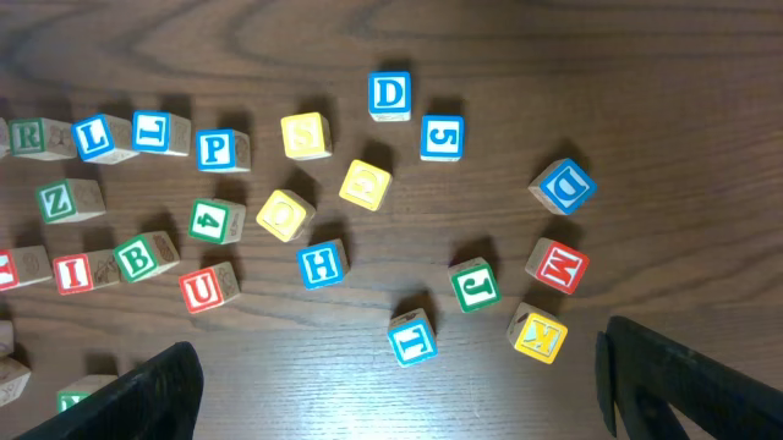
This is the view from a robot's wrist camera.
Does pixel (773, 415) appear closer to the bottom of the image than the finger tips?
yes
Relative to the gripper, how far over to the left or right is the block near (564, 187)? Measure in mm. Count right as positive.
124
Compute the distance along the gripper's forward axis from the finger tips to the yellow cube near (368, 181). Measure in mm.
206
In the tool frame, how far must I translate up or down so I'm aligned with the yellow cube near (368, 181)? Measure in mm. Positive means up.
-26
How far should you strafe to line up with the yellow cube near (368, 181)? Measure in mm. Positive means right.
-15
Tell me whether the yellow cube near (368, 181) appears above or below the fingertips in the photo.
above
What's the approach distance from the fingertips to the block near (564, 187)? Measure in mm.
195
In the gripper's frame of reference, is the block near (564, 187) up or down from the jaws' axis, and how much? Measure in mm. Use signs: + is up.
-26
